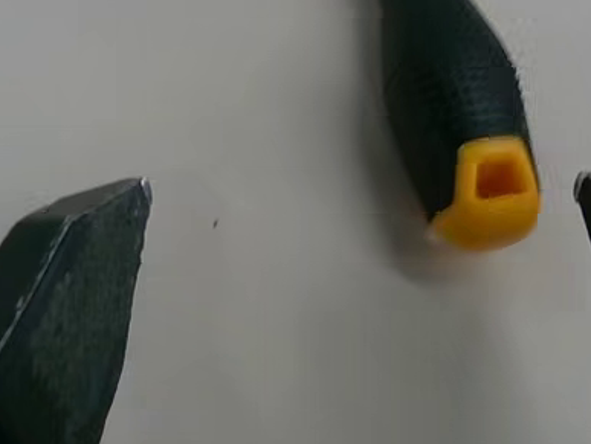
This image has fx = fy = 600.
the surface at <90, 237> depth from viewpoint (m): 0.077
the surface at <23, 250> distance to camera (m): 0.069
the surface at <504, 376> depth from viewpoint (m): 0.105
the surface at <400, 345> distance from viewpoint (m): 0.109
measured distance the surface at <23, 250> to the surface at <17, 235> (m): 0.003
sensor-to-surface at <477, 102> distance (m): 0.109
